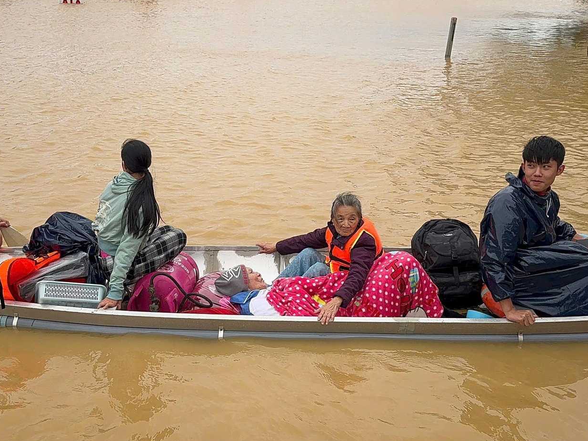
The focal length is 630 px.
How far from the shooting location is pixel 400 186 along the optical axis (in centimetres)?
782

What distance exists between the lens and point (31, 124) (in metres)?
10.1

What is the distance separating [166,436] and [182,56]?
15.1 metres

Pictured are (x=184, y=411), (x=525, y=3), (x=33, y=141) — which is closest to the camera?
(x=184, y=411)

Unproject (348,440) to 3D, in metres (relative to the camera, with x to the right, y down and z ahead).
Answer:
(0.31, 1.27, 3.63)

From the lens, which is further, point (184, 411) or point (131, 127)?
point (131, 127)

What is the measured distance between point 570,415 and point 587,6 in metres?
36.4

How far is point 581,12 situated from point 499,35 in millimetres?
11602

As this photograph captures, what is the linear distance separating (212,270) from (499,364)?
223 cm

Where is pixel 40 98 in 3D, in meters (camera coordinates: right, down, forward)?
(-4.93, -2.36, 11.87)

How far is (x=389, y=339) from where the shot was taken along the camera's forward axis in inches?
171

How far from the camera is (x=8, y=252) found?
16.8 feet

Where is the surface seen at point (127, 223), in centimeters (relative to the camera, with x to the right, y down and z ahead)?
(-114, 2, 420)

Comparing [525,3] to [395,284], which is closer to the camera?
[395,284]

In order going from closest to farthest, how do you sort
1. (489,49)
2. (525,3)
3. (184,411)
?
(184,411)
(489,49)
(525,3)

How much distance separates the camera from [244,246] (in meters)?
5.13

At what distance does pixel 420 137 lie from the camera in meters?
10.0

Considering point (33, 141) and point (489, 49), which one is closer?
point (33, 141)

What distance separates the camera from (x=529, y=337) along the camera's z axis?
4.38 m

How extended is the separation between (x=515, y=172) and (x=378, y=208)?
7.17 feet

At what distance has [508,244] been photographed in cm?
414

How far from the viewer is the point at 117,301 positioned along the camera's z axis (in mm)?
4212

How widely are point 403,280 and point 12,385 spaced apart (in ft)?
8.76
